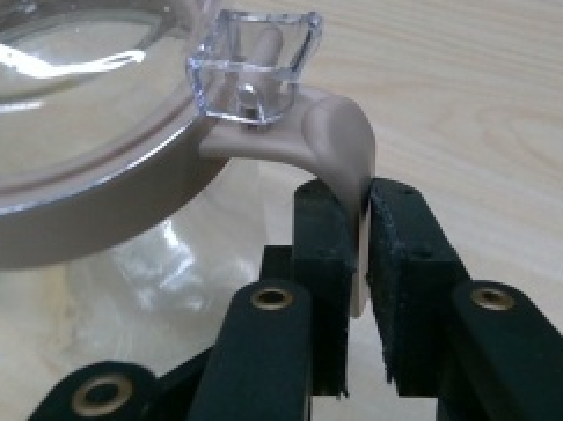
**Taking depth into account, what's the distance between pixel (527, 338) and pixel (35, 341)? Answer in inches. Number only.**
6.0

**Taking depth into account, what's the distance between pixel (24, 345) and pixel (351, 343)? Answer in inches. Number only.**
4.0

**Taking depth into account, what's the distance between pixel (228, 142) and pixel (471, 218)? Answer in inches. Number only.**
4.7

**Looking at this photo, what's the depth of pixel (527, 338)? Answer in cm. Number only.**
6.2

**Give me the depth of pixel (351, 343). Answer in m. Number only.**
0.157

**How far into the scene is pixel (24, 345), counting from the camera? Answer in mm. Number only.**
164

